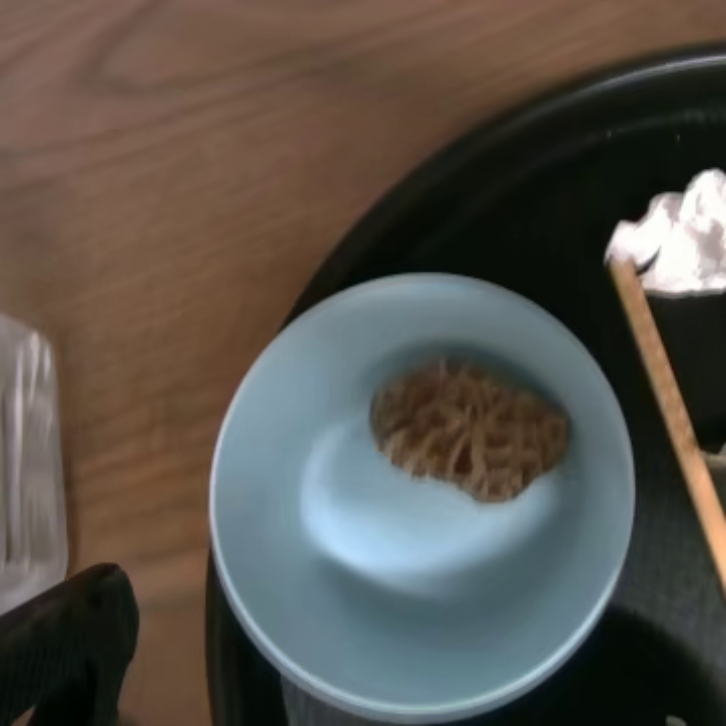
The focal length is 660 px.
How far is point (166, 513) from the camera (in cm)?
24.7
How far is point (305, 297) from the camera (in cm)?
23.6
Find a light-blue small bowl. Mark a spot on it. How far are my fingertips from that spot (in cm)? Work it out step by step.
Where the fingertips would meet: at (437, 595), depth ≈ 9.5 cm
Light-blue small bowl: at (420, 595), depth ≈ 21.9 cm
Ahead = object depth - fingertip depth = 21.9 - 9.5 = 12.4 cm
Right of the fingertips ≈ -0.7 cm
Down from the fingertips ≈ 4.4 cm
Total distance = sqrt(ahead^2 + right^2 + down^2) = sqrt(12.4^2 + (-0.7)^2 + 4.4^2) = 13.2 cm
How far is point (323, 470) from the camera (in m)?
0.223
